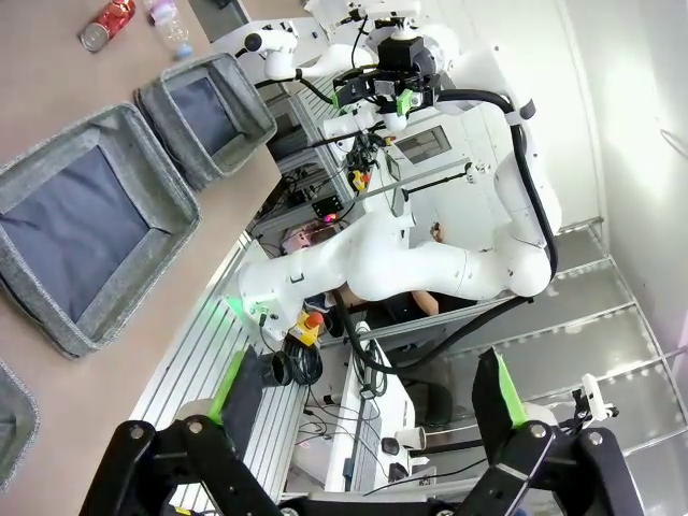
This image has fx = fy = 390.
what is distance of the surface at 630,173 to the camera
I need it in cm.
265.6

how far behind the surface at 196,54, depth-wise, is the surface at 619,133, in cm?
188.7

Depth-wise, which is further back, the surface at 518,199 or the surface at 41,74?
surface at 518,199

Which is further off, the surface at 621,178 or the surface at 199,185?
surface at 621,178

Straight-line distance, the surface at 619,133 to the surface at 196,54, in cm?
328.6

